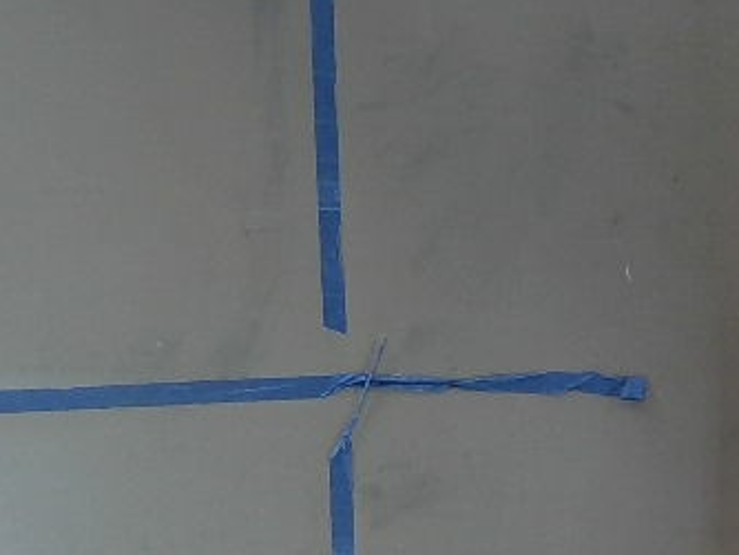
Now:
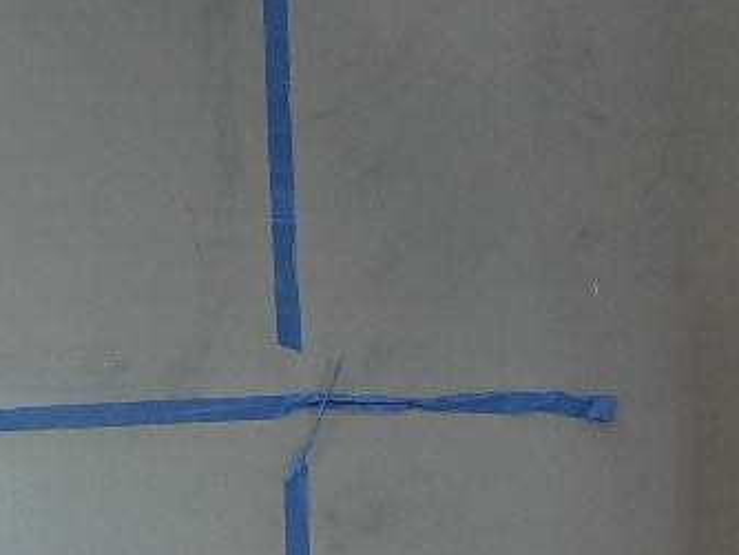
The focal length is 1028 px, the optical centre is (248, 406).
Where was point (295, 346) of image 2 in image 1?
[340, 328]
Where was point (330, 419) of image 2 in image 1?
[374, 398]
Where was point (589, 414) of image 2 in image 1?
[622, 393]
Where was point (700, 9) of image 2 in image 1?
[726, 6]
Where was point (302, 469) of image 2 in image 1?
[346, 446]
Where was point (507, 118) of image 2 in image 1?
[543, 110]
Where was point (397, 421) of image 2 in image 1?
[437, 400]
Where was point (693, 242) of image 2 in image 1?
[720, 228]
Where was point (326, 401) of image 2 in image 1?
[370, 381]
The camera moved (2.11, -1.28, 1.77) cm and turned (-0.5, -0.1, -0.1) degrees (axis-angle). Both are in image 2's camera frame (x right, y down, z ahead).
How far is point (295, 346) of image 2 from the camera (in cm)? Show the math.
Match in image 1: (340, 328)
Lens distortion: small
Corrected for the turn = (340, 328) rotated by (0.5, 0.1, 0.1) degrees = (342, 319)
Disparity in x = 342 - 295 = 47 px
Pixels from centre = 342 - 248 = 94 px
Depth = (focal length · move right - pixels from centre · move ahead) / disparity = (1028 · 2.11 - 94 · 1.77) / 47 = (2169.08 - 166.38) / 47 = 2002.7 / 47 = 42.6 cm
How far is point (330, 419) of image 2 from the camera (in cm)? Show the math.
Match in image 1: (374, 398)
Lens distortion: small
Corrected for the turn = (374, 398) rotated by (0.5, 0.1, 0.1) degrees = (376, 389)
Disparity in x = 376 - 330 = 46 px
Pixels from centre = 376 - 248 = 128 px
Depth = (focal length · move right - pixels from centre · move ahead) / disparity = (1028 · 2.11 - 128 · 1.77) / 46 = (2169.08 - 226.56) / 46 = 1942.52 / 46 = 42.2 cm
